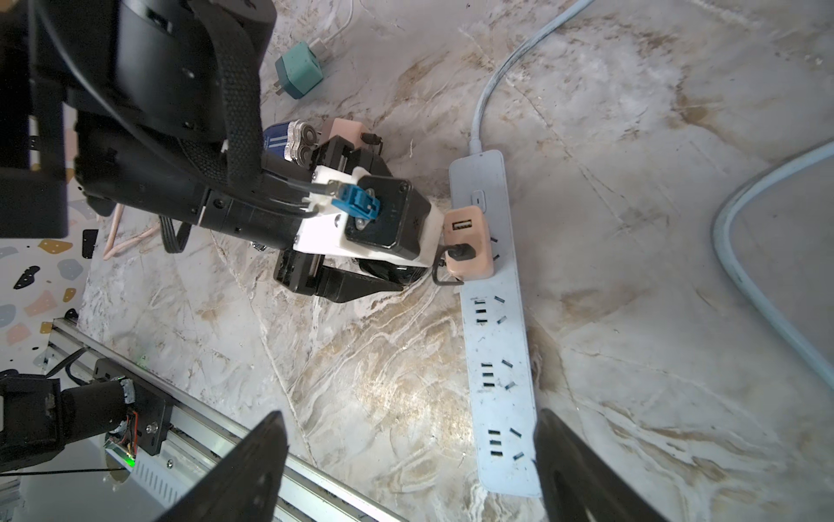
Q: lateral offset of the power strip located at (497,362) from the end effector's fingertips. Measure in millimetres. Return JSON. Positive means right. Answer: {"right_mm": 60}
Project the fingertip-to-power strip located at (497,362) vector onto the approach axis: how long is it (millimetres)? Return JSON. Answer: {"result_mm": 93}
